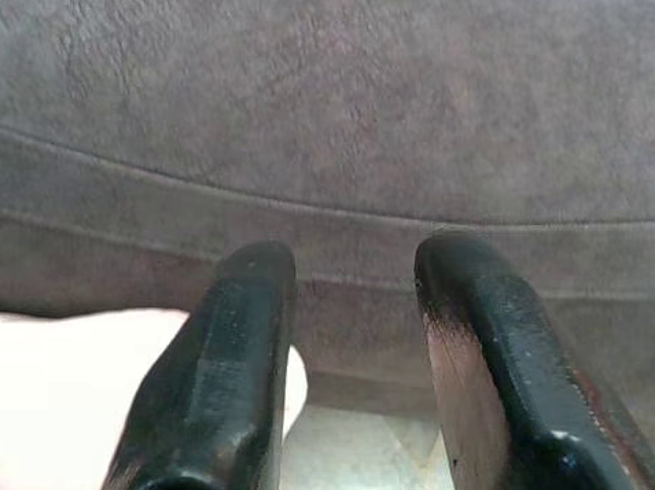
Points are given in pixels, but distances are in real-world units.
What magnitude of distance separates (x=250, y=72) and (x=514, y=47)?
0.127 meters

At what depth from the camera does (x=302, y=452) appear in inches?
21.76

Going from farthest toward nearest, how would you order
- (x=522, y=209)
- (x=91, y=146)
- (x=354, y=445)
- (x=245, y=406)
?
(x=354, y=445) → (x=522, y=209) → (x=91, y=146) → (x=245, y=406)

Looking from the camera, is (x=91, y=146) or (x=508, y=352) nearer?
(x=508, y=352)

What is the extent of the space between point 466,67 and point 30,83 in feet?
0.616

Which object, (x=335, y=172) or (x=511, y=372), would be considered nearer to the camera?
(x=511, y=372)

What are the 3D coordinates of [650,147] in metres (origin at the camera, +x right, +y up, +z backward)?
(0.157, 0.048, -0.270)

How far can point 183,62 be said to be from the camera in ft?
0.741

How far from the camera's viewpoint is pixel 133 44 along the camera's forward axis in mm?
223

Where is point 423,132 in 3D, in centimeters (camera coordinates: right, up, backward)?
(4.2, 5.1, -24.5)

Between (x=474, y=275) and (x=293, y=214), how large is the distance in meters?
0.175

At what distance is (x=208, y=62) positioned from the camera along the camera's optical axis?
8.96 inches

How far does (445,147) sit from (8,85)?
185 millimetres

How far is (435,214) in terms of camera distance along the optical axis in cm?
25.5

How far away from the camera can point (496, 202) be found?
256 mm

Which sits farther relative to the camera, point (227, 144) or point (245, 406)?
point (227, 144)

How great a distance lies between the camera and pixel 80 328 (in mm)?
272

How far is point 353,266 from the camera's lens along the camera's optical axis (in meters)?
0.269

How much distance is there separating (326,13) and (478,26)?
0.074 meters

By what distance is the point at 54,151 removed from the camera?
22.5cm

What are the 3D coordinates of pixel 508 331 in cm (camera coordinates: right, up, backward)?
(2.1, -1.0, -6.7)

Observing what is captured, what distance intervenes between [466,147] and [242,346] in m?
0.206

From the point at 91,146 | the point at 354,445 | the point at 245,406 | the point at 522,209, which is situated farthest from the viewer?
the point at 354,445
